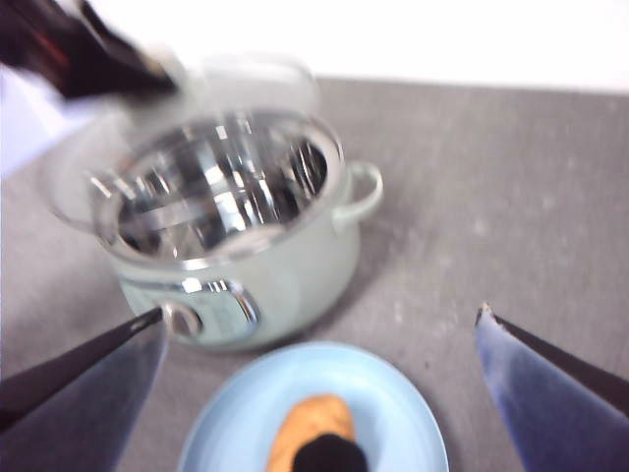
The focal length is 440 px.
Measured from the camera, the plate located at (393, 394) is 36.9 cm away.
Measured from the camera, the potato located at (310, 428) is 31.0 cm away.
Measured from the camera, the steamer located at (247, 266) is 34.4 cm away.
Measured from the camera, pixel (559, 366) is 9.6 cm away.
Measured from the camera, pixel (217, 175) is 50.4 cm away.
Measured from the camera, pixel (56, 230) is 62.5 cm away.
